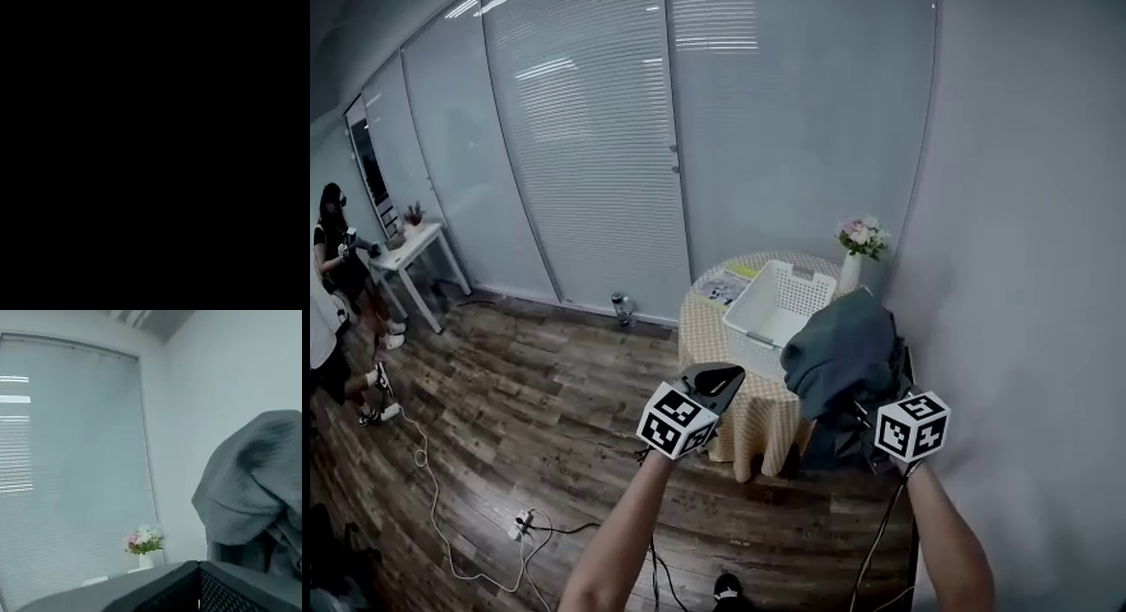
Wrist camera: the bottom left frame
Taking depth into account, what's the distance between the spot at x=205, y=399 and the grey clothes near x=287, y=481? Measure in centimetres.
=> 128
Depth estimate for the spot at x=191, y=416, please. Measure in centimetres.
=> 138
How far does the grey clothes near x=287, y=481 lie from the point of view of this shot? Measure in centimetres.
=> 13
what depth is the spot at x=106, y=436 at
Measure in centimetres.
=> 127
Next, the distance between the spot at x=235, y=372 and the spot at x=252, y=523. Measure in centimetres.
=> 124
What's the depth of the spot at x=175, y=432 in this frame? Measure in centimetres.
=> 152
